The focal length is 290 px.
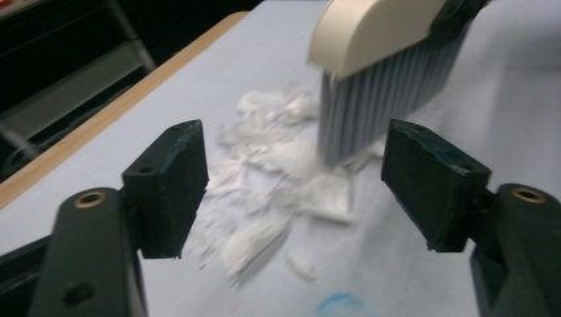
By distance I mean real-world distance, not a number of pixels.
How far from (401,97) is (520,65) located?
0.190 m

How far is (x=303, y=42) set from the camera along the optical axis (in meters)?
0.442

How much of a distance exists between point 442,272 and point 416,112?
0.167m

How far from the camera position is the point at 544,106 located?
0.265m

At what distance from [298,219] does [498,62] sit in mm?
296

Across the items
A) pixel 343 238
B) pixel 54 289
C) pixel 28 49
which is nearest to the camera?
pixel 54 289

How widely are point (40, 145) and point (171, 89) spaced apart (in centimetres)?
133.1

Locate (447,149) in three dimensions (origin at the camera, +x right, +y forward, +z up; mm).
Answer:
(49, 82, 2)

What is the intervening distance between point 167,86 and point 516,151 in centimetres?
43.7

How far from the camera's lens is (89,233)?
6.1cm

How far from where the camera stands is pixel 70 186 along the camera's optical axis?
32.4 cm

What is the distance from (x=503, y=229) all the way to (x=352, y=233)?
0.156m

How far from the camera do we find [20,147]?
4.234ft

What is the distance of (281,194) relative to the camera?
0.826 ft

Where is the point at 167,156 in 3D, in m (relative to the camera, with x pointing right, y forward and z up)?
(-0.032, 0.081, 0.000)

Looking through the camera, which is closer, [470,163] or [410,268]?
[470,163]

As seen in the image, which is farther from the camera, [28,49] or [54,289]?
[28,49]

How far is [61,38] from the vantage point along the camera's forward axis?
1.310 metres

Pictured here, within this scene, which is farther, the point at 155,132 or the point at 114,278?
the point at 155,132

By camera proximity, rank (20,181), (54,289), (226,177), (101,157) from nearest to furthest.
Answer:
(54,289) → (226,177) → (101,157) → (20,181)

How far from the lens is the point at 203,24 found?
1.530m

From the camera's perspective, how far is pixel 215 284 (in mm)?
209

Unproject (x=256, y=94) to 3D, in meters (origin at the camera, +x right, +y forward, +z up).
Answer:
(-0.030, 0.366, 0.081)
